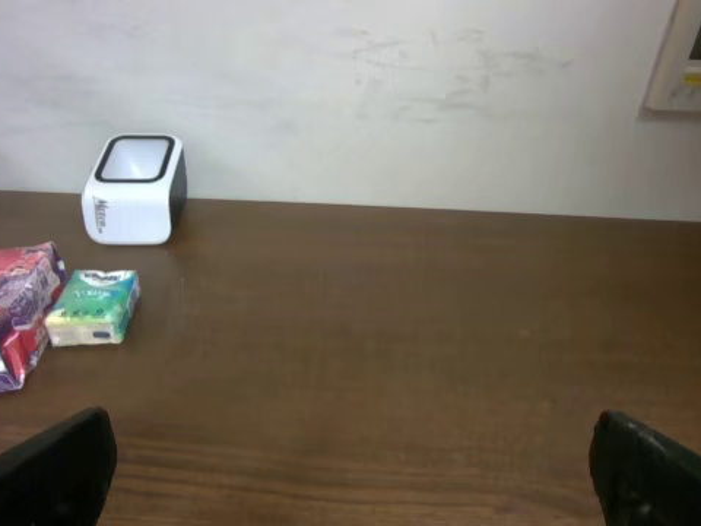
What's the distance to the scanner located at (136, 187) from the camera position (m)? I'd say 0.492m.
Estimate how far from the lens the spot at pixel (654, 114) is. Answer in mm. Roughly 577mm.
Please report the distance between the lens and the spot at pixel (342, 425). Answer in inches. Depth: 12.2in.
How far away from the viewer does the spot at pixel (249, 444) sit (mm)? Depth: 294mm.
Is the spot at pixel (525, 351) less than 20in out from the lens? yes
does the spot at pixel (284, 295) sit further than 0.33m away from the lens yes
